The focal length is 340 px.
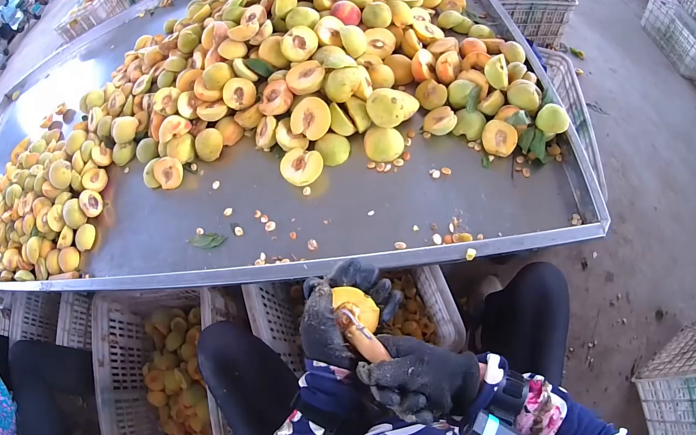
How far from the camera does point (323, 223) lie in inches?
20.37

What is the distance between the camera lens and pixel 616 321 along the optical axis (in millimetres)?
721

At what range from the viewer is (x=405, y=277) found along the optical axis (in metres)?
0.785

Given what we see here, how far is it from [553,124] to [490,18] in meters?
0.404

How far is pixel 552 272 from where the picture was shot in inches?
15.40

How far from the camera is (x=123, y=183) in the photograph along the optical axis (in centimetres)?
60.9

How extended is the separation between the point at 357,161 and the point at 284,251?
0.190 meters

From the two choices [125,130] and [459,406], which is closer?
[459,406]

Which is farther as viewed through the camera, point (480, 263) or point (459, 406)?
point (480, 263)

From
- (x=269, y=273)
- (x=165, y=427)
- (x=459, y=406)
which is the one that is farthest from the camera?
(x=165, y=427)

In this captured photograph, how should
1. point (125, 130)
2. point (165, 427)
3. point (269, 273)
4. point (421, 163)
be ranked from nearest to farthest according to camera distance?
1. point (269, 273)
2. point (421, 163)
3. point (125, 130)
4. point (165, 427)

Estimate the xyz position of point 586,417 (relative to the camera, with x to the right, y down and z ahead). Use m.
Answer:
(0.250, 0.211, 0.241)

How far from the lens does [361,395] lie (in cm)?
33.5

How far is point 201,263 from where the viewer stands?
0.511m

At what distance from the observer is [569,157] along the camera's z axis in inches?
19.10

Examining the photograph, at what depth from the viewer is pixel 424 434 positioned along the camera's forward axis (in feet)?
1.165

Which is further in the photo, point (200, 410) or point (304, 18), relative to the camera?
point (200, 410)

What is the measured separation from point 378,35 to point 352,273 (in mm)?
490

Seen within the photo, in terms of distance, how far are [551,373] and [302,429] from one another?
326 millimetres

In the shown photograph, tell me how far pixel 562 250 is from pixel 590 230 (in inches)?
19.42

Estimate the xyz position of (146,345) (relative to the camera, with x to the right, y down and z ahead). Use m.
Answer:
(-0.568, 0.350, 0.767)

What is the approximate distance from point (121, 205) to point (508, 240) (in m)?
0.720

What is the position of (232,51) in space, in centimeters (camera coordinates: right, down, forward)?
(-22.3, -31.8, 56.2)
